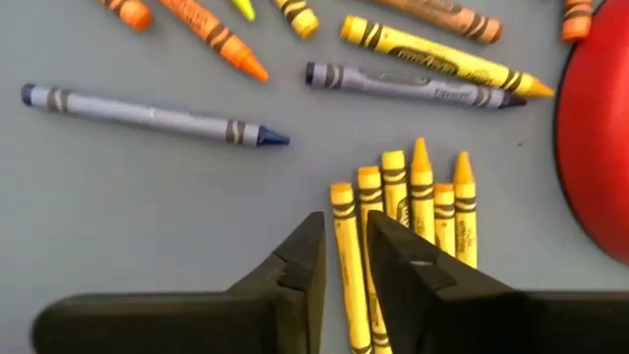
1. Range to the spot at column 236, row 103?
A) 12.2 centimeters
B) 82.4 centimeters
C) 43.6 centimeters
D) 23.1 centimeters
A
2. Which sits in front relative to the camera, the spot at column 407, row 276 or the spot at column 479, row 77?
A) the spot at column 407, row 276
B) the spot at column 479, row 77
A
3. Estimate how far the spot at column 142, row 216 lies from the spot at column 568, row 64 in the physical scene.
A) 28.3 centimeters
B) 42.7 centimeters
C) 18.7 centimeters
C
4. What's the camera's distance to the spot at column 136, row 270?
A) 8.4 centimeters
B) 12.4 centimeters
B
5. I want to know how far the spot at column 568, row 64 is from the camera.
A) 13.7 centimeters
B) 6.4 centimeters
A
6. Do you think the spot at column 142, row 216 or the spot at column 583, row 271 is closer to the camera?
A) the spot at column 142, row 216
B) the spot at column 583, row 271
A
